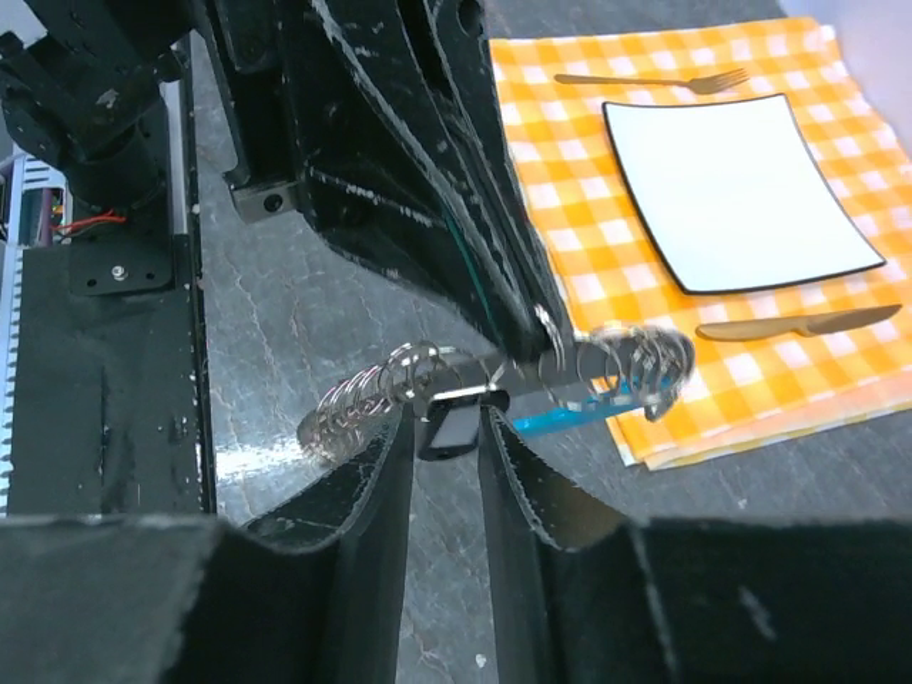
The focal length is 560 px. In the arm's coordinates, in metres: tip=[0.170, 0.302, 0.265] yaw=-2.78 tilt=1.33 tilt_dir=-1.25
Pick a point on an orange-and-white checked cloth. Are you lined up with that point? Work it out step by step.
Orange-and-white checked cloth: at (771, 391)
Where the gripper would land if lowered straight down: (442, 429)
Error right in the picture ≈ 0.302 m
Error up in the picture ≈ 0.117 m
Picture right, in the arm's axes = (cos(yaw), sin(yaw)) = (cos(-2.78), sin(-2.78)) = (-0.935, -0.354)
Picture up, in the arm's axes = (-sin(yaw), cos(yaw)) = (0.354, -0.935)
Move = error right × picture right + error up × picture up = 0.302 × (-0.935, -0.354) + 0.117 × (0.354, -0.935) = (-0.241, -0.216) m
Goal = tip + move = (0.170, 0.302) + (-0.241, -0.216) = (-0.071, 0.086) m
Length of the move = √((-0.241)² + (-0.216)²) = 0.324 m
Lined up (within 0.02 m)? 0.324 ≥ 0.02, so no
